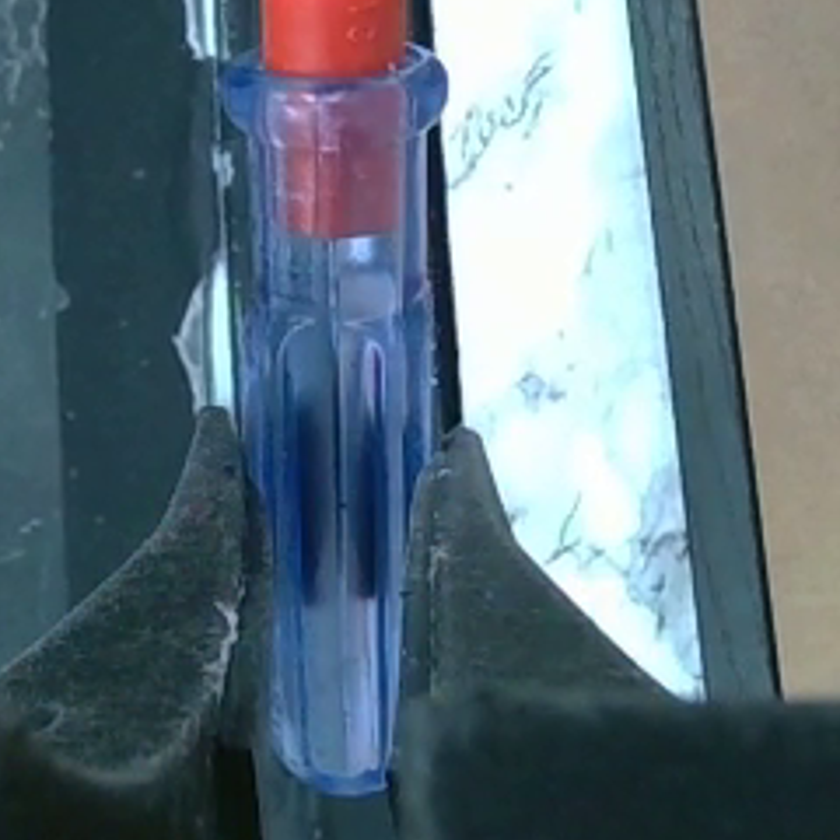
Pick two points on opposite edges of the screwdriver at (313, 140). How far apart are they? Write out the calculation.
Physical size: about 1.6 cm
Edges: (250, 140), (425, 140)
Size in the image = 425 - 250 = 175 px
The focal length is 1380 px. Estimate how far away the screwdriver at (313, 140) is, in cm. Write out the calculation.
Depth = focal length * physical size / size in the image = 1380 * 1.6 / 175 = 12.6 cm
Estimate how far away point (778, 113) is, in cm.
30.1
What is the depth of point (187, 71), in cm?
38.9
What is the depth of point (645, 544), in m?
0.316
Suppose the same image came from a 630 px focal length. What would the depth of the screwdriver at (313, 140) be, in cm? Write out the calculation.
Depth = focal length * physical size / size in the image = 630 * 1.6 / 175 = 5.8 cm
